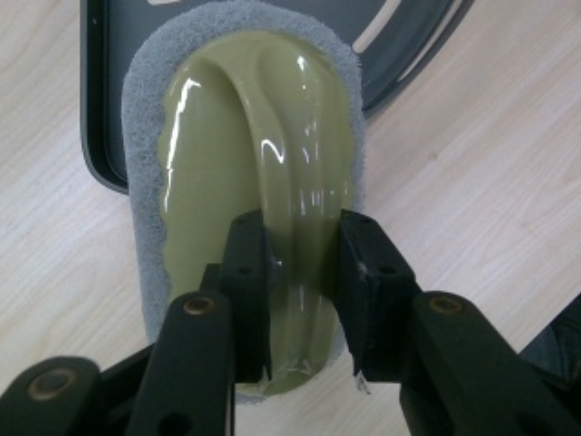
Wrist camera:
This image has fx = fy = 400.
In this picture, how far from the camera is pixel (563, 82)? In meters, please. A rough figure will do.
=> 0.27 m
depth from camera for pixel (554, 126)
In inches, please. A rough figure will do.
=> 11 in
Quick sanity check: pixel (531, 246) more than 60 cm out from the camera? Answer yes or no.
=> No
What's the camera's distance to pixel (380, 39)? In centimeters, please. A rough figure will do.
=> 24 cm
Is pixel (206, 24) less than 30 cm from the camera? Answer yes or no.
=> Yes
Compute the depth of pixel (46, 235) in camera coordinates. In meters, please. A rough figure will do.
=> 0.22 m
